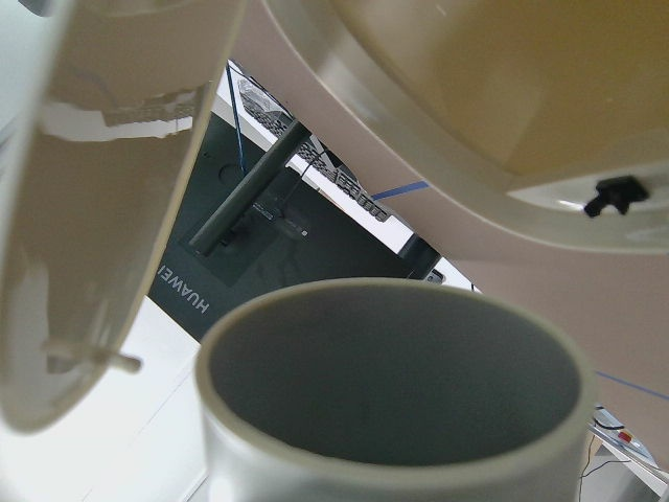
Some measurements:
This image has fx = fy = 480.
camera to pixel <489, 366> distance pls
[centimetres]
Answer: 13.4 cm.
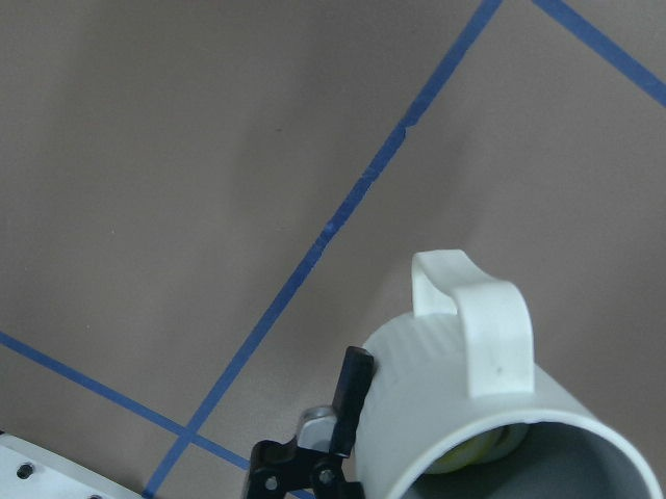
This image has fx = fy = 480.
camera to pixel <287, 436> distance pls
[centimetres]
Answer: 38.7 cm.
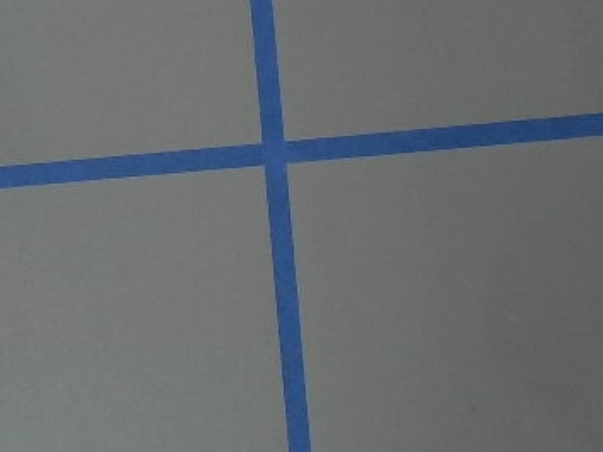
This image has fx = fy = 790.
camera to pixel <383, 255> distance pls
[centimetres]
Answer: 35.1 cm.
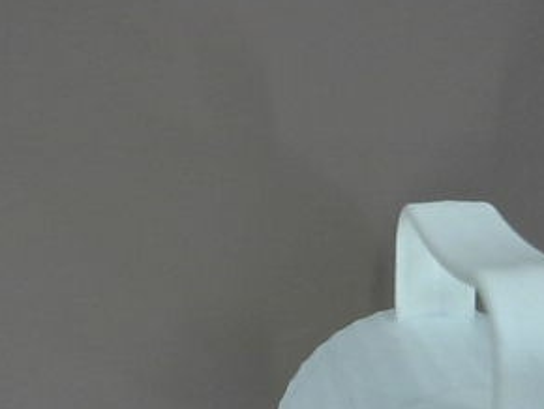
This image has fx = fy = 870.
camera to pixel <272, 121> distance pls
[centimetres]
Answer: 24.4 cm.
